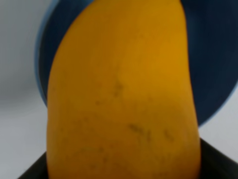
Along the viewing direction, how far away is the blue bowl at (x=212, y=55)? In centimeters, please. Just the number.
14.7
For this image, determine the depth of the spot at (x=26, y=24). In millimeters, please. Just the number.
140
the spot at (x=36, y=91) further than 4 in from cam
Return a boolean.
true
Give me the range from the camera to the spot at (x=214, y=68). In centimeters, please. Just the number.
14.6
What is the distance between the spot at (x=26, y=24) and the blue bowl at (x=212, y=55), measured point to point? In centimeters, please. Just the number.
11.8
